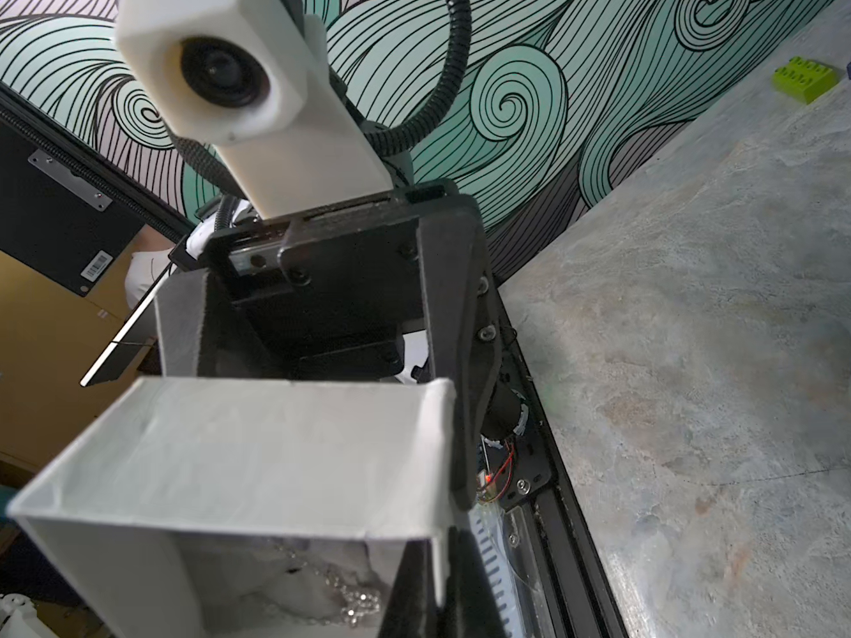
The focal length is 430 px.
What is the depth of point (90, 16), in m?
0.531
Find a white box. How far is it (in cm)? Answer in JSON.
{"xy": [214, 465], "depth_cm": 8.2}
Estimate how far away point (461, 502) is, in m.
0.099
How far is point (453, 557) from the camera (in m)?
0.082
